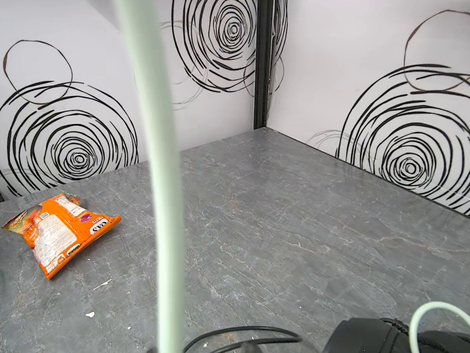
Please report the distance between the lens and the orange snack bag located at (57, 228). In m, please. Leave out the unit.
0.421
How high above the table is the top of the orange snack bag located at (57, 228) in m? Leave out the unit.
0.051
